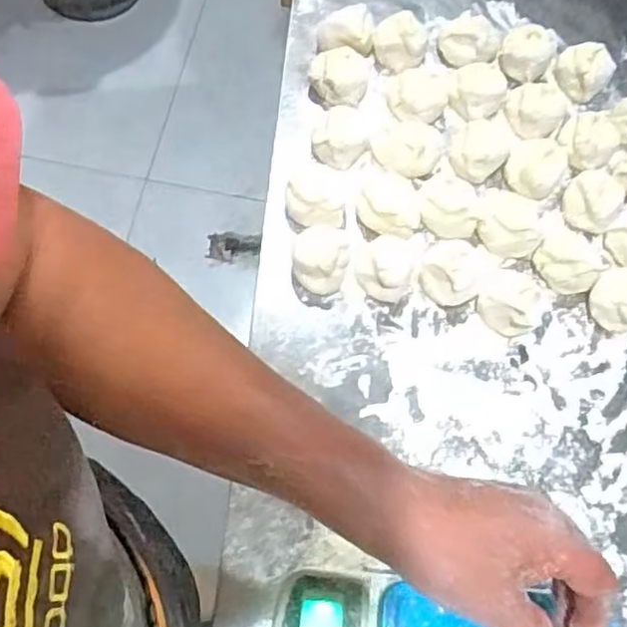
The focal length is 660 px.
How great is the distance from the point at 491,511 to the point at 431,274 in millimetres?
236

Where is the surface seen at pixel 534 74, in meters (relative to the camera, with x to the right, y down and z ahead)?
(0.190, -0.206, 0.571)

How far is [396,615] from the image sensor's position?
0.400m

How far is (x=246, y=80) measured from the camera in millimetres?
1422

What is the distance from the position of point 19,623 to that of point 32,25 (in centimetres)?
155.0

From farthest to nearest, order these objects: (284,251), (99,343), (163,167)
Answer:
(163,167) → (284,251) → (99,343)

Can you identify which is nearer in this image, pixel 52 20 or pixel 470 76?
pixel 470 76

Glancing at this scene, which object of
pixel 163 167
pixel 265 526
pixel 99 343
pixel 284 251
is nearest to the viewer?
pixel 99 343

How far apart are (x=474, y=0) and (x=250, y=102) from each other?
34.12 inches

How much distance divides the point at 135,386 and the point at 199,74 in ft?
4.161

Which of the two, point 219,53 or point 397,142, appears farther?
point 219,53

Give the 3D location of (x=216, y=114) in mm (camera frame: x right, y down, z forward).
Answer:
(-204, -421, 1404)

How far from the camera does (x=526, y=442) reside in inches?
19.08

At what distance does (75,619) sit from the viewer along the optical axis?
214 mm

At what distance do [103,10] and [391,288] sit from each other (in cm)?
124.6

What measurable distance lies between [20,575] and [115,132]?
1.315 m

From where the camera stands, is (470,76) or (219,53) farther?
(219,53)

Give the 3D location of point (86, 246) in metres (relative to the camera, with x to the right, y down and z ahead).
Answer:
(-0.098, -0.029, 0.286)

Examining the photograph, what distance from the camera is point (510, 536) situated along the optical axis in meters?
0.299

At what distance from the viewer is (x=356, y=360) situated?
505 millimetres

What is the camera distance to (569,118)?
56.2cm

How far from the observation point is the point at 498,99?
0.559 metres

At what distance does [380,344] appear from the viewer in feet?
1.674
